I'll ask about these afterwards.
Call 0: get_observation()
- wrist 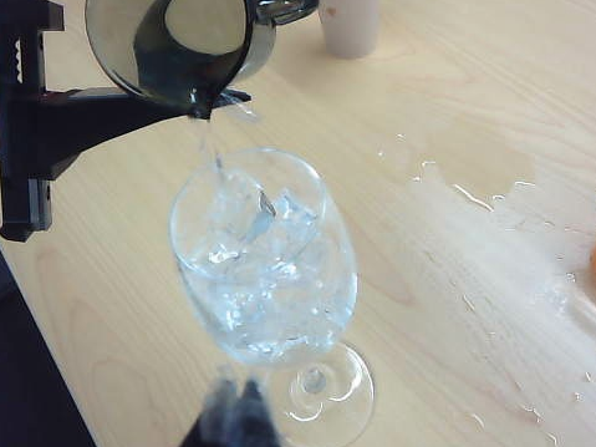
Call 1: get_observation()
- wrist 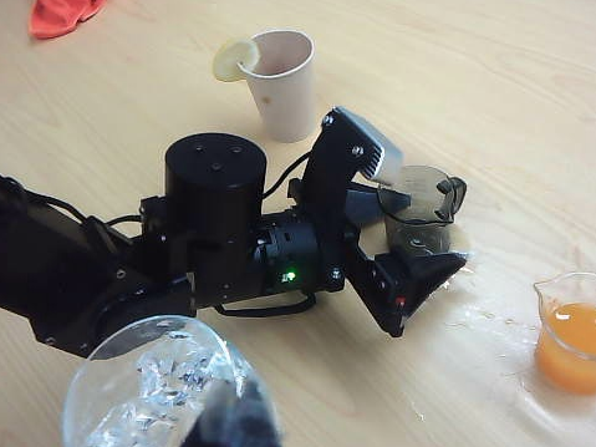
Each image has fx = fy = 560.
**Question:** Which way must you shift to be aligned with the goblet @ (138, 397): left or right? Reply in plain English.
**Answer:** Confirmed: left.

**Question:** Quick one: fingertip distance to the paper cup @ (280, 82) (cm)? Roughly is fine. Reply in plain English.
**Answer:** The paper cup @ (280, 82) is 43 centimetres away.

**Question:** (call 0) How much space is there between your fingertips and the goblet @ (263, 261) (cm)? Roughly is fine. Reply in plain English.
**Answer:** Close to 15 centimetres.

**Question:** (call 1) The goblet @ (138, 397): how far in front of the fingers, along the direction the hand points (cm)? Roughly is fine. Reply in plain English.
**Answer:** Roughly 8 centimetres ahead of the tips.

